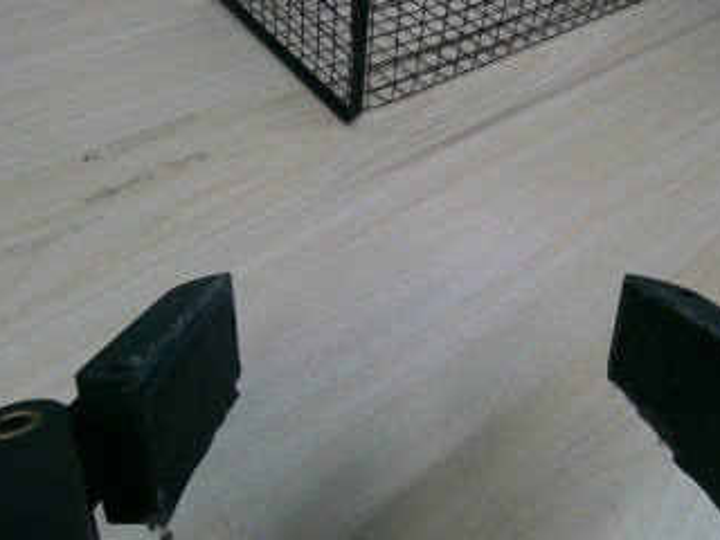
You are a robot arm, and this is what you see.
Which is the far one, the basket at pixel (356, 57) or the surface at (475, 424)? The basket at pixel (356, 57)
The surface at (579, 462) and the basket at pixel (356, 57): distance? Approximately 17.9 cm
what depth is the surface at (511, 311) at Approximately 17.8 cm
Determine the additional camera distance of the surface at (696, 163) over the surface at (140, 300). Approximately 4.6 cm
